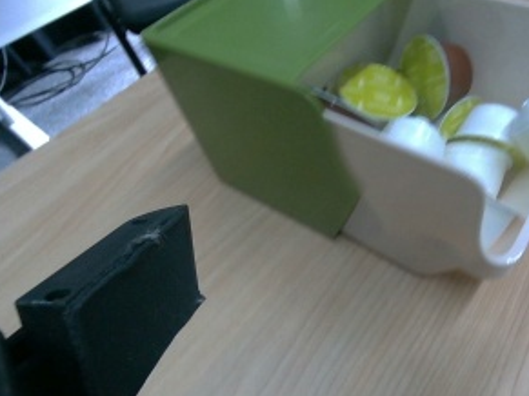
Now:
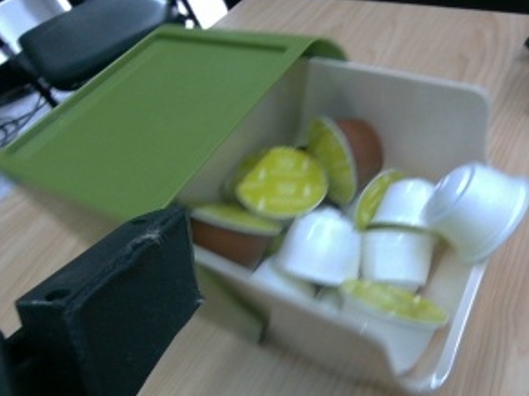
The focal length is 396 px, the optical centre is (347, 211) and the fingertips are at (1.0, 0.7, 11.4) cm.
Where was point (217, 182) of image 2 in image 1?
[322, 83]
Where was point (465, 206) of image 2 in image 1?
out of view
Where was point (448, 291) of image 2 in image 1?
[519, 201]
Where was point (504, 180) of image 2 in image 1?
out of view
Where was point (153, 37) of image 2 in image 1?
out of view
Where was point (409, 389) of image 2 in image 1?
[488, 260]
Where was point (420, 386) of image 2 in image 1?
[497, 260]
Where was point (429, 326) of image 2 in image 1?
[512, 209]
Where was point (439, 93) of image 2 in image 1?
out of view
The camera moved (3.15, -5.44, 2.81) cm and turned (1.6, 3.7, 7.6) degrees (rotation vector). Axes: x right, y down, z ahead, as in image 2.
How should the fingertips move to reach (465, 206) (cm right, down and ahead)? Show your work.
Same point in image 1: out of view, so can't triangulate
Depth ≈ 19.4 cm
Right of the camera = (x - centre x) × depth / focal length = (465 - 347) × 19.4 / 396 = 5.8 cm
Down from the camera = (y - centre y) × depth / focal length = (206 - 211) × 19.4 / 396 = -0.2 cm
From the fingertips = (right, down, depth) - fingertips = (5.8, -0.2, 19.4) - (1.0, 0.7, 11.4) = (4.8, -0.9, 8.0) cm
If I closed now, would that point be between the fingertips? no
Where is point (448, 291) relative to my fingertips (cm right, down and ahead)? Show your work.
Same point in image 1: (519, 201)
Lens distortion: small
Without the rotation = (519, 201) rotated by (-1.6, -3.7, -7.6) degrees = (487, 192)
Shift in y = 192 - 291 = -99 px
Pixels from centre = 192 - 211 = -19 px
Depth = (focal length × move down - pixels from centre × move ahead) / shift = (396 × (-5.44) - (-19) × 2.81) / (-99) = (-2154.24 - (-53.39)) / (-99) = -2100.85 / (-99) = 21.2 cm
Right of the camera = (x - centre x) × depth / focal length = (448 - 347) × 21.2 / 396 = 5.4 cm
Down from the camera = (y - centre y) × depth / focal length = (291 - 211) × 21.2 / 396 = 4.3 cm
From the fingertips = (right, down, depth) - fingertips = (5.4, 4.3, 21.2) - (1.0, 0.7, 11.4) = (4.4, 3.6, 9.8) cm
If I closed now, would that point be between the fingertips? no
